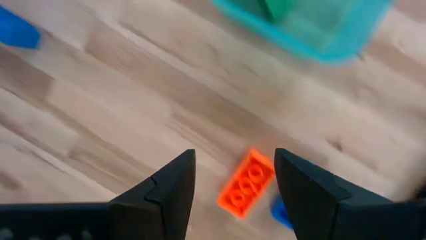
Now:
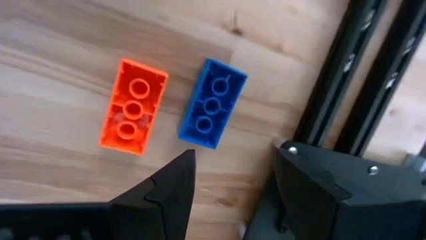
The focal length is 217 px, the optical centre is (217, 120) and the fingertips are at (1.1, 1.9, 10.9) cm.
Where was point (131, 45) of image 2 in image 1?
[255, 139]
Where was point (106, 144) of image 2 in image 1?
[222, 204]
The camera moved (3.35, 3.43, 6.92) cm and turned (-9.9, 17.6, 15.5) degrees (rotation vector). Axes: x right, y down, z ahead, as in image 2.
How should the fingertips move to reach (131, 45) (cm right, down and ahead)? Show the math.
Match in image 1: (255, 139)
Lens distortion: small
Corrected for the turn = (255, 139) rotated by (9.9, -17.6, -15.5) degrees = (187, 100)
Shift in x = 187 - 131 = 56 px
Pixels from centre = 187 - 217 = -30 px
Depth = (focal length * move right - pixels from centre * move ahead) / shift = (217 * 3.35 - (-30) * 6.92) / 56 = (726.95 - (-207.6)) / 56 = 934.55 / 56 = 16.7 cm
Right of the camera ≈ -6.7 cm
Down from the camera ≈ -5.9 cm
From the fingertips = (right, down, depth) - fingertips = (-6.7, -5.9, 16.7) - (1.1, 1.9, 10.9) = (-7.8, -7.8, 5.8) cm
Between the fingers? no
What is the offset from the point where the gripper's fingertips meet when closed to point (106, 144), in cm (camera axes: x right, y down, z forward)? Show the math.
Match in image 1: (222, 204)
Lens distortion: small
Corrected for the turn = (222, 204) rotated by (9.9, -17.6, -15.5) degrees = (173, 170)
Shift in x = 173 - 106 = 67 px
Pixels from centre = 173 - 217 = -44 px
Depth = (focal length * move right - pixels from centre * move ahead) / shift = (217 * 3.35 - (-44) * 6.92) / 67 = (726.95 - (-304.48)) / 67 = 1031.43 / 67 = 15.4 cm
Right of the camera = (x - centre x) * depth / focal length = (106 - 217) * 15.4 / 217 = -7.9 cm
Down from the camera = (y - centre y) * depth / focal length = (144 - 120) * 15.4 / 217 = 1.7 cm
From the fingertips = (right, down, depth) - fingertips = (-7.9, 1.7, 15.4) - (1.1, 1.9, 10.9) = (-9.0, -0.2, 4.5) cm
Between the fingers? no
